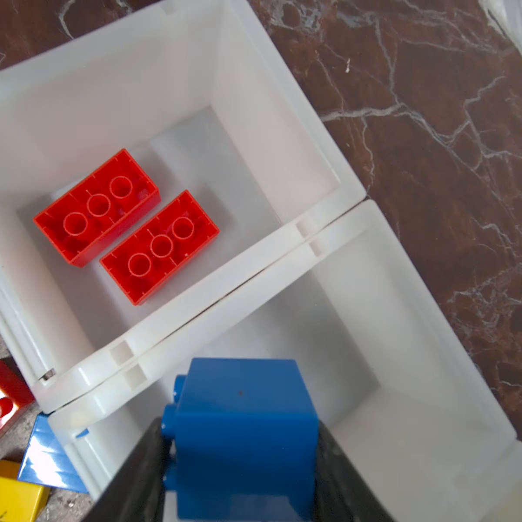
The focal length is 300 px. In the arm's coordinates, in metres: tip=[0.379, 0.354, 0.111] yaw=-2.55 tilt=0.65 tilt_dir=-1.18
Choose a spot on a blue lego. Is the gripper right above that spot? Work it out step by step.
Blue lego: pixel (246, 420)
Going straight down, the gripper lands at: (229, 430)
Gap right in the image ≈ 0.002 m
Gap up in the image ≈ 0.008 m
Image right, in the arm's axes = (cos(yaw), sin(yaw)) = (cos(-2.55), sin(-2.55)) = (-0.830, -0.558)
Image up, in the arm's axes = (-sin(yaw), cos(yaw)) = (0.558, -0.830)
Move = gap right × image right + gap up × image up = 0.002 × (-0.830, -0.558) + 0.008 × (0.558, -0.830) = (0.003, -0.008) m
New position = tip + move = (0.379, 0.354) + (0.003, -0.008) = (0.382, 0.346) m
Length of the move = √(0.003² + (-0.008)²) = 0.009 m
Lined up (within 0.02 m)? 0.009 < 0.02, so yes
